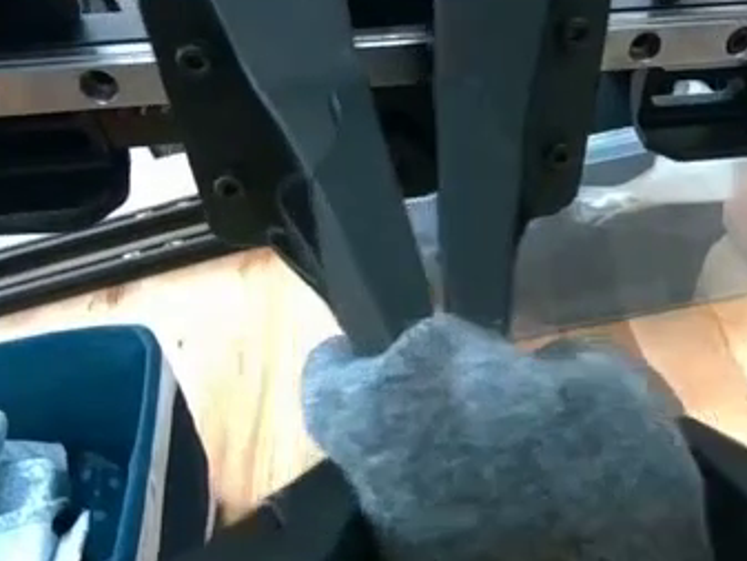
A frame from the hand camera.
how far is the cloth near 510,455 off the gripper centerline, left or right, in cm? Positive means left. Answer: 0.6
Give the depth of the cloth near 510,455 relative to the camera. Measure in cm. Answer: 7.7
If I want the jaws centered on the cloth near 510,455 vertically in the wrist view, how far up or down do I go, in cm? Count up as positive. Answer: 1.7
